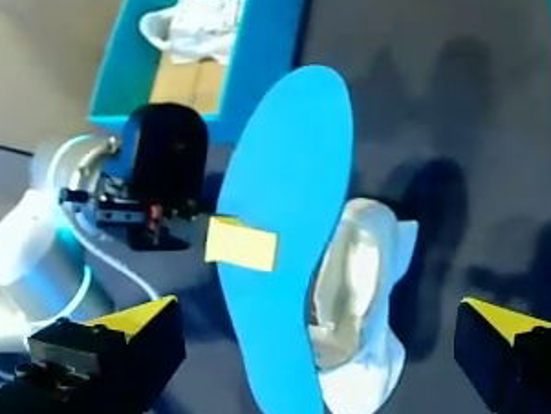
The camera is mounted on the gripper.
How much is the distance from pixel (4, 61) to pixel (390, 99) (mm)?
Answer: 1802 mm
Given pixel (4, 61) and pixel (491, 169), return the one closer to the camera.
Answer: pixel (491, 169)
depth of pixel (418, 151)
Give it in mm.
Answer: 474 mm
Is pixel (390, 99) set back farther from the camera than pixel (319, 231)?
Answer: yes
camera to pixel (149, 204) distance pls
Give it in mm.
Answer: 261 mm
